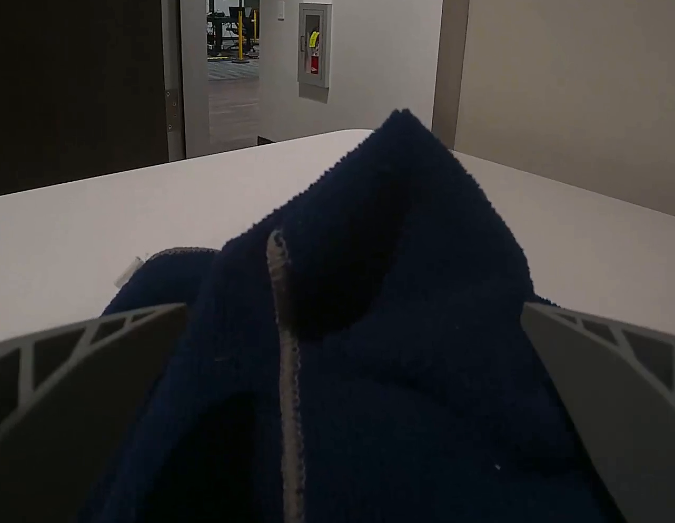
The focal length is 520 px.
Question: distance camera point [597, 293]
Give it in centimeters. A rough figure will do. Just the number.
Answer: 28

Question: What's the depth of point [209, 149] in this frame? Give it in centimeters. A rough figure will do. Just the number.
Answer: 140

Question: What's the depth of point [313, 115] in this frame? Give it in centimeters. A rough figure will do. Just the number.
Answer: 313

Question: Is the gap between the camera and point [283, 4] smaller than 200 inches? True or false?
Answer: True.

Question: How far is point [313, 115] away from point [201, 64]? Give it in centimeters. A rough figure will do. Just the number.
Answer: 190

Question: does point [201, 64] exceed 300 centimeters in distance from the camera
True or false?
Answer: False.

